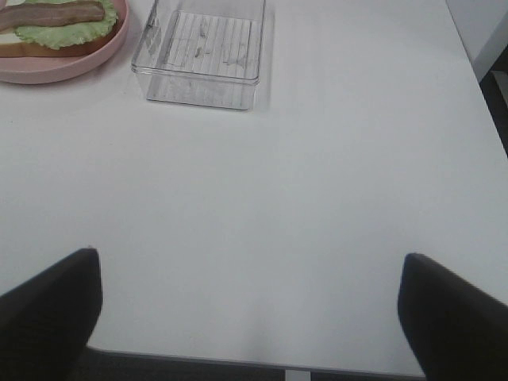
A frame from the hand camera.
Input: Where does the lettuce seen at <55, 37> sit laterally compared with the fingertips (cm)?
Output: Left by 21.4 cm
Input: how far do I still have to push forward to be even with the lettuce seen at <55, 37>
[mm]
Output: 378 mm
